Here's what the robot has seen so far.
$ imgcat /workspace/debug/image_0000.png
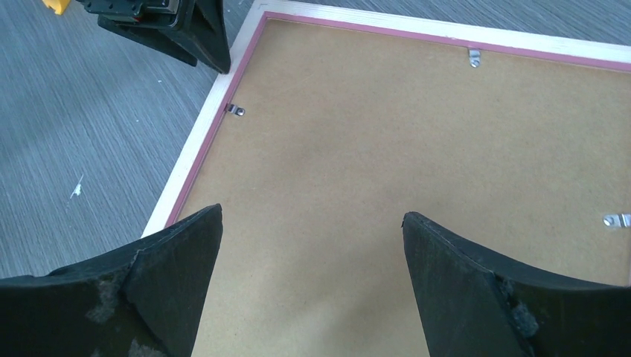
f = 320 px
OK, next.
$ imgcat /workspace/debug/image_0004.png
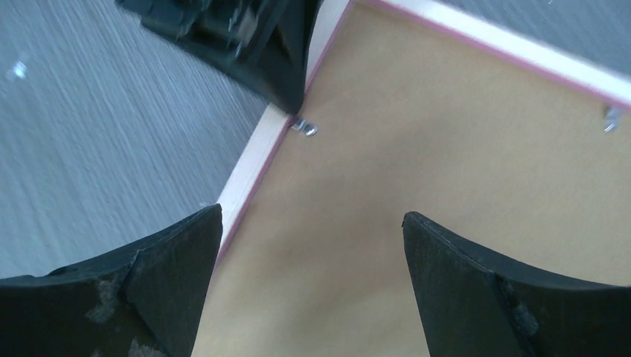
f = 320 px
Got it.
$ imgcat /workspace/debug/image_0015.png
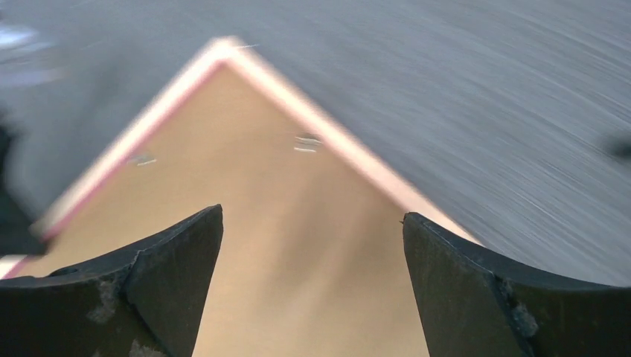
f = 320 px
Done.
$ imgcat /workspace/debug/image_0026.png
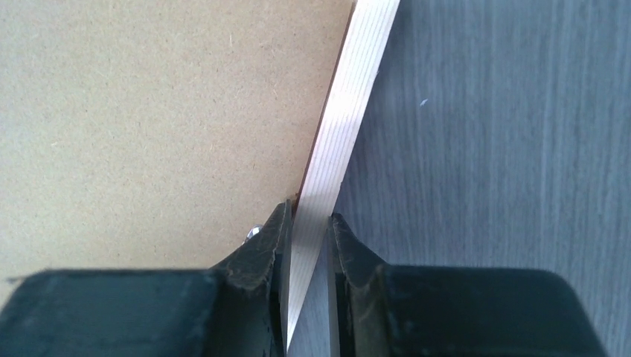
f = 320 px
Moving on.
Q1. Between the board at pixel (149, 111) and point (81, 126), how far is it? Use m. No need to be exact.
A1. 0.04 metres

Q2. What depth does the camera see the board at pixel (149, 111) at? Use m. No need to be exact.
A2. 0.15 metres

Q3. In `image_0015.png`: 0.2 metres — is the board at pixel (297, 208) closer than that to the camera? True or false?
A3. False

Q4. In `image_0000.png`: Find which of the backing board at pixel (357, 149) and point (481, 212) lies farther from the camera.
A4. The backing board at pixel (357, 149)

